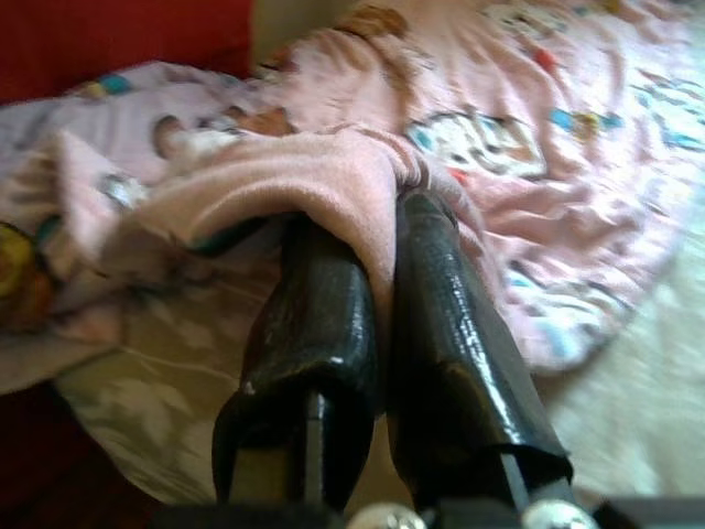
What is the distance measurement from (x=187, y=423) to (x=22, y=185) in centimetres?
24.4

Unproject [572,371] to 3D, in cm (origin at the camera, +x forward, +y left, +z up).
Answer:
(38.5, -19.8, -9.8)

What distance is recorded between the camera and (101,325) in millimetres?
400

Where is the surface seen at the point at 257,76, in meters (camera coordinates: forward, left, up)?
(0.789, 0.163, 0.329)

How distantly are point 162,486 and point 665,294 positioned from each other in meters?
0.55

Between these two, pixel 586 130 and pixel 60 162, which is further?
pixel 586 130

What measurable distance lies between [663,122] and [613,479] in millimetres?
546

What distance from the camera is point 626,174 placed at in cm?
54.4

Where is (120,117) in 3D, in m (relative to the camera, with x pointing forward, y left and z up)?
(0.516, 0.266, 0.168)

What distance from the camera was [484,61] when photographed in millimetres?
747

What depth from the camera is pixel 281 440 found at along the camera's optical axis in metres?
0.07

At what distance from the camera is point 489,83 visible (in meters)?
0.69

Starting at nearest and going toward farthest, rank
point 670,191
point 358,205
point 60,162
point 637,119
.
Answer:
1. point 358,205
2. point 60,162
3. point 670,191
4. point 637,119

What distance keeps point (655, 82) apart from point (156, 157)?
776mm

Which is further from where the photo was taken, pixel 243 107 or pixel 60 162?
pixel 243 107

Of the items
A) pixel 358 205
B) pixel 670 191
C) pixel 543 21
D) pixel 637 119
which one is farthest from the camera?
pixel 543 21

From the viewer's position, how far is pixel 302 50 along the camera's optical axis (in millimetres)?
772

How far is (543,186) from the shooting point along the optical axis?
48.1 cm

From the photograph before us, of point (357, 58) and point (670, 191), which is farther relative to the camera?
point (357, 58)

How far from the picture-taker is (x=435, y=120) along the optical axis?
24.12 inches

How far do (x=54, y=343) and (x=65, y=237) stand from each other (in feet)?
0.33

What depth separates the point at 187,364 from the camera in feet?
1.26

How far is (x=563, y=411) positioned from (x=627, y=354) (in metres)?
0.09
